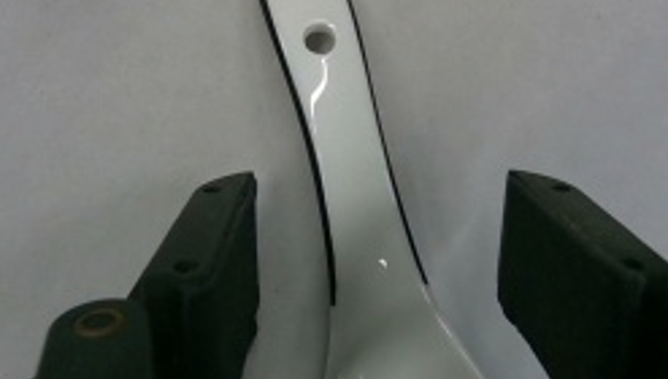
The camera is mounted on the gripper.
### Judge whether the point at (344, 28) lies more than 21 cm away from the camera.
no

### The point at (282, 104) — depth? Answer in centimeters.
approximately 11.8 cm

### Judging from the image, how far is the point at (25, 115) from the white ceramic spoon @ (355, 188)? Answer in centimeters.
approximately 6.4 cm

### In this picture, how far from the camera is the white ceramic spoon @ (355, 188)? Answer in centimeters.
approximately 10.8 cm

